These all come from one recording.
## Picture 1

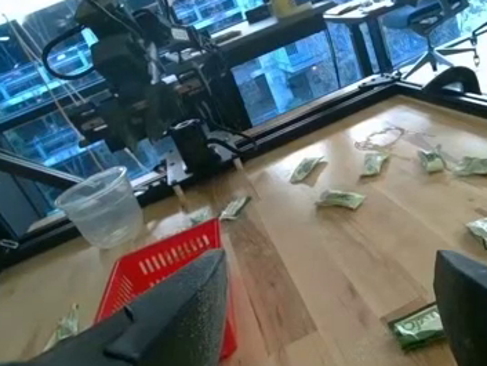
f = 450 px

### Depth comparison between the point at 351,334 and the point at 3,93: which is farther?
I think the point at 3,93.

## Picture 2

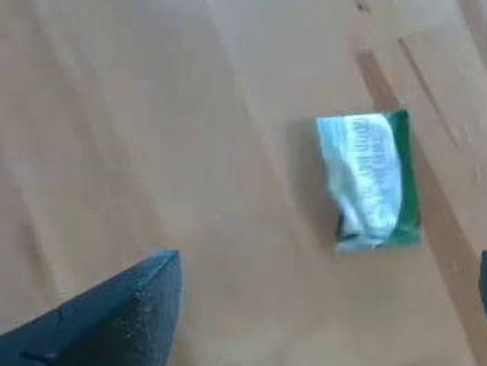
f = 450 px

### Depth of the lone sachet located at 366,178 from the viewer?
The camera is 160 millimetres from the lone sachet located at 366,178.

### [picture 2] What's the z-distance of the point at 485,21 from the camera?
Looks like 165 millimetres.

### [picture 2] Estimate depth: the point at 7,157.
The depth is 185 millimetres.

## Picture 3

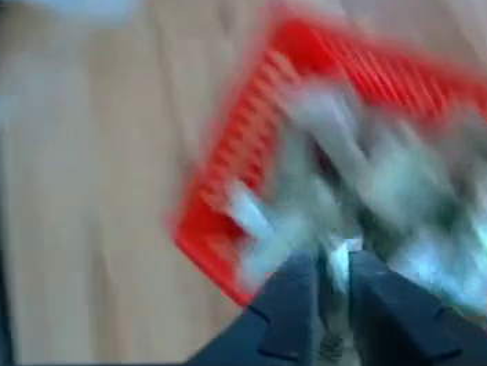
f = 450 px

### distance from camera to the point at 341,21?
231 millimetres, roughly.

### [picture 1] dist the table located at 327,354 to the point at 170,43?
My estimate is 548 millimetres.

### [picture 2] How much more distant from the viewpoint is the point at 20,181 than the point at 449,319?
by 26 millimetres

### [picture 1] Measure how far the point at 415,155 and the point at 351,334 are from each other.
I'd say 293 millimetres.

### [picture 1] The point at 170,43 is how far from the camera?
That's 713 millimetres.

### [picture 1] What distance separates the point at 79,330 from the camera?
That's 485 millimetres.

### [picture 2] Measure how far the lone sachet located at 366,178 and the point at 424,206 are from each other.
Around 25 millimetres.

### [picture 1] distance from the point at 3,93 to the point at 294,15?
They're about 2266 millimetres apart.

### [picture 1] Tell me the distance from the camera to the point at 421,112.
Looks like 657 millimetres.

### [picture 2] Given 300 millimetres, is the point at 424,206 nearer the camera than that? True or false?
True.

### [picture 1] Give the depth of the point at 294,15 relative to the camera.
Close to 1237 millimetres.

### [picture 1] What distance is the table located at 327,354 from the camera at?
It's roughly 318 millimetres from the lens.

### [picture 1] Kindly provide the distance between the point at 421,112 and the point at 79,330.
About 540 millimetres, straight-line.

